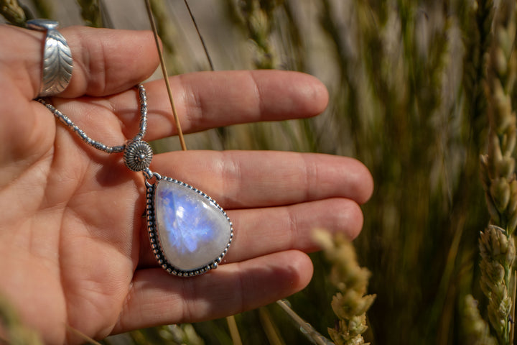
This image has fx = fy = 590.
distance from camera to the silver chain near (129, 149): 18.7 centimetres
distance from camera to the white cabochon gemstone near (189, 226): 19.4 centimetres
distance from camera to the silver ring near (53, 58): 17.9 centimetres
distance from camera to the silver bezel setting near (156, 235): 18.9 centimetres
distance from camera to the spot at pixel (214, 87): 20.6 centimetres
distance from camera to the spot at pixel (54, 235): 18.4 centimetres
